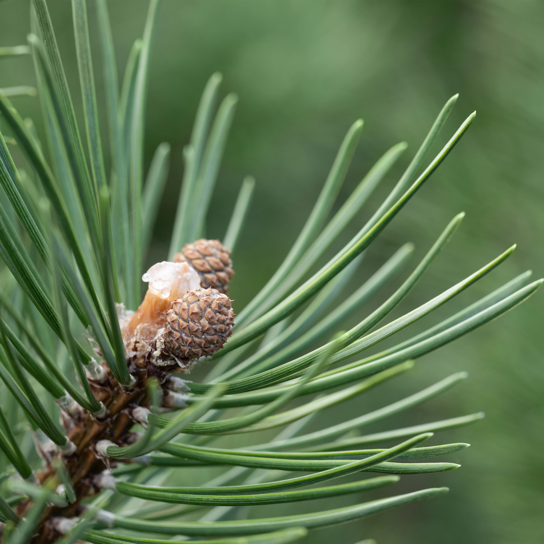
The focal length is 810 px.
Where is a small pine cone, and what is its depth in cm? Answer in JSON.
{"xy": [198, 324], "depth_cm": 11.3}
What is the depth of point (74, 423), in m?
0.121
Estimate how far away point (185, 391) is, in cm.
12.1
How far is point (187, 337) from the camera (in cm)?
11.3
